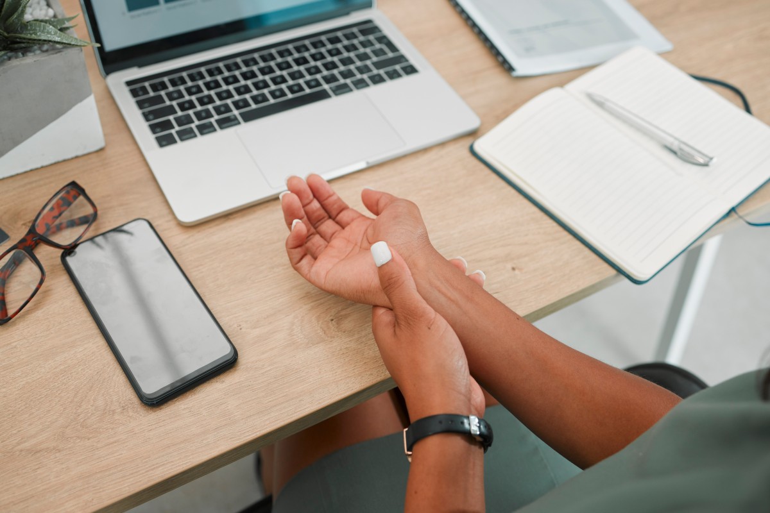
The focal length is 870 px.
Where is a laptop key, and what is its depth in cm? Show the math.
Pixel: (284, 105)
Edge pixels: (241, 117), (328, 92)
Apparent span = sqrt((328 - 241)**2 + (117 - 92)**2) = 91 px
Actual span ~ 8.7 cm
Depth = focal length * actual span / apparent span = 870 * 8.7 / 91 = 83.2 cm
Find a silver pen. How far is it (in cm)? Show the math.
Pixel: (653, 131)
Edge pixels: (585, 93), (708, 164)
Apparent span = sqrt((708 - 585)**2 + (164 - 93)**2) = 142 px
Actual span ~ 13.7 cm
Depth = focal length * actual span / apparent span = 870 * 13.7 / 142 = 83.9 cm
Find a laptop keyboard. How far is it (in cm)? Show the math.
Pixel: (266, 81)
Edge pixels: (142, 113), (398, 50)
Apparent span = sqrt((398 - 142)**2 + (113 - 50)**2) = 264 px
Actual span ~ 25.9 cm
Depth = focal length * actual span / apparent span = 870 * 25.9 / 264 = 85.4 cm
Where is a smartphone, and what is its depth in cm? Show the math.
Pixel: (147, 311)
Edge pixels: (95, 236), (197, 384)
Apparent span = sqrt((197 - 95)**2 + (384 - 236)**2) = 180 px
Actual span ~ 14.3 cm
Depth = focal length * actual span / apparent span = 870 * 14.3 / 180 = 69.1 cm
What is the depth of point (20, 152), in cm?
77.1
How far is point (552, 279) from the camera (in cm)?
75.1
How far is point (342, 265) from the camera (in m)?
0.724
